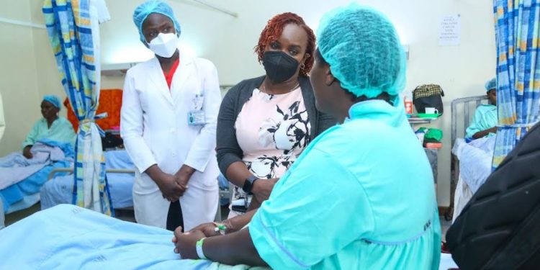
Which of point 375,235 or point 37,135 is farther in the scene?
point 37,135

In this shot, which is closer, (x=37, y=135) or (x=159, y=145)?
(x=159, y=145)

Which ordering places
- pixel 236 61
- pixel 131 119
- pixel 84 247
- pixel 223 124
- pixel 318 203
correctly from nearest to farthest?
pixel 318 203 → pixel 84 247 → pixel 223 124 → pixel 131 119 → pixel 236 61

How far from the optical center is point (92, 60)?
90.7 inches

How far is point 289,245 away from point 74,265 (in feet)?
2.52

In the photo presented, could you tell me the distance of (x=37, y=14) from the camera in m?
5.63

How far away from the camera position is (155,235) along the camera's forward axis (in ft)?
4.62

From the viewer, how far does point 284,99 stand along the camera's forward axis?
1.50 meters

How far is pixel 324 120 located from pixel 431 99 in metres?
2.84

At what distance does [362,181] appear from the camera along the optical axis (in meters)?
0.73

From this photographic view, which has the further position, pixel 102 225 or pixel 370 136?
pixel 102 225

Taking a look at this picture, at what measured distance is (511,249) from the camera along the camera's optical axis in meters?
0.72

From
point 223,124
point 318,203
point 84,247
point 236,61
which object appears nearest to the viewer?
point 318,203

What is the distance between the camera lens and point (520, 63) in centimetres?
192

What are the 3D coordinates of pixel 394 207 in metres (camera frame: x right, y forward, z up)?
(0.25, 0.76, -0.15)

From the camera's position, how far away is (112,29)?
16.8 feet

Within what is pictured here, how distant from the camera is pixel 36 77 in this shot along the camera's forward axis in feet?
18.8

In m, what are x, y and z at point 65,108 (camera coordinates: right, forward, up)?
(-3.10, 5.63, 0.40)

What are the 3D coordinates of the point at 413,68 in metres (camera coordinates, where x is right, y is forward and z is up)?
(1.60, 4.12, 0.74)

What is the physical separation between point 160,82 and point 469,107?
11.3 feet

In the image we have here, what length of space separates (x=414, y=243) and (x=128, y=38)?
16.7ft

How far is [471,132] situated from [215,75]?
2.96 metres

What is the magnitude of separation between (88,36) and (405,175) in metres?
2.15
